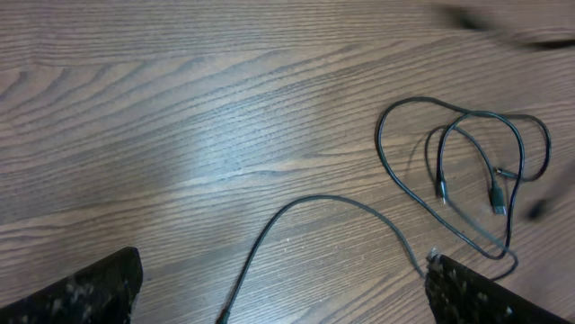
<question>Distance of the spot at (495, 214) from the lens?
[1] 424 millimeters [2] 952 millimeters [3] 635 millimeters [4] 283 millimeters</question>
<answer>1</answer>
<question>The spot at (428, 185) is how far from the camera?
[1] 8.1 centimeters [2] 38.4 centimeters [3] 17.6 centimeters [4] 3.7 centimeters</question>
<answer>2</answer>
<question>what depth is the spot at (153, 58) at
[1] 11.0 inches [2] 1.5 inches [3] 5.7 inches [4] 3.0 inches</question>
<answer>1</answer>
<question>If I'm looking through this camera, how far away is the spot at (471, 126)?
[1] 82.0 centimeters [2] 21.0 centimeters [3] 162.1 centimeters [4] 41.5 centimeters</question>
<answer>4</answer>
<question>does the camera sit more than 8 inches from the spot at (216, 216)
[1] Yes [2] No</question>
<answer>1</answer>
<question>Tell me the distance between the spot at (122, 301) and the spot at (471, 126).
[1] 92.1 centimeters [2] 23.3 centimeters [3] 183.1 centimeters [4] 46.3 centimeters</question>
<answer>4</answer>
